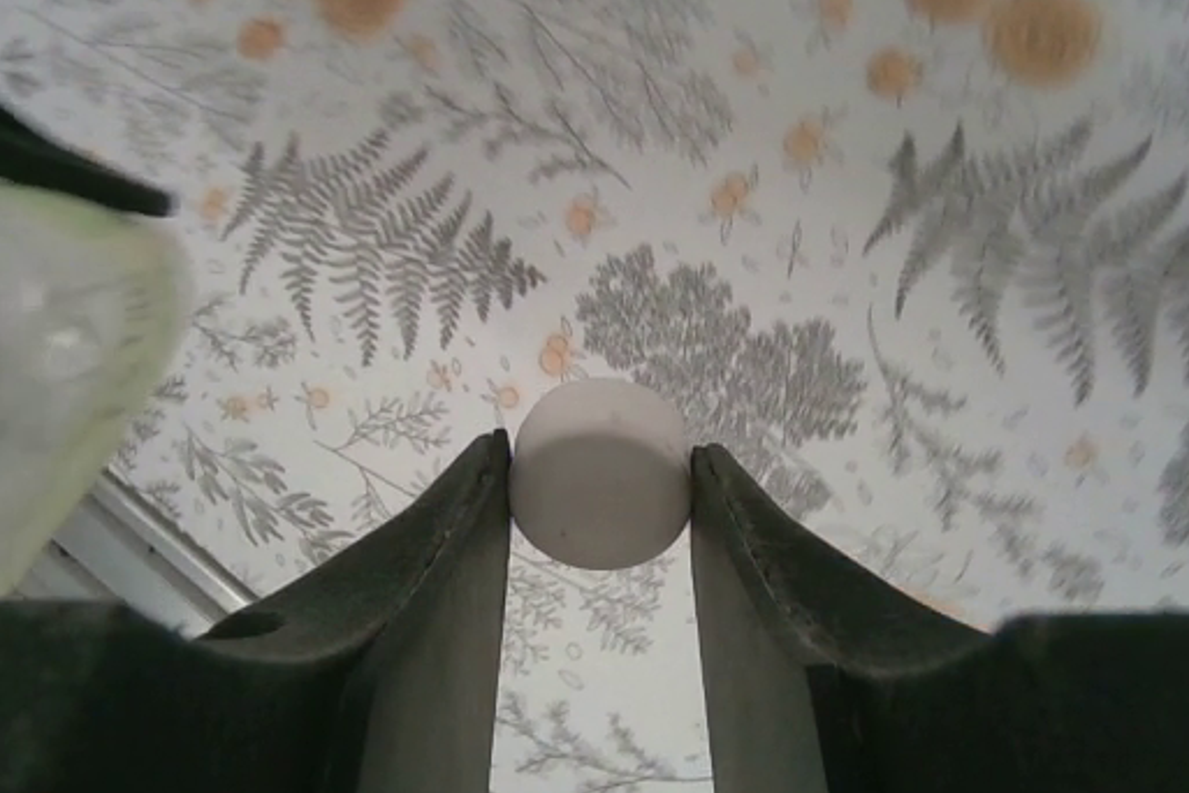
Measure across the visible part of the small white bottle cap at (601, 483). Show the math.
Real size ≈ 3.2 cm
Edges: (601, 379), (601, 569)
Size in pixels = 569 − 379 = 190 px
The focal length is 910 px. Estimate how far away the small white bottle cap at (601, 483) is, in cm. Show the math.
Depth = focal length × real size / size in pixels = 910 × 3.2 / 190 = 15.3 cm
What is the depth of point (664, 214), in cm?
37.5
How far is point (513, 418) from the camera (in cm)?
38.3
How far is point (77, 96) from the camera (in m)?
0.45
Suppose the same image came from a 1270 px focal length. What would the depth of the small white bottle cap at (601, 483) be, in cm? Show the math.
Depth = focal length × real size / size in pixels = 1270 × 3.2 / 190 = 21.4 cm
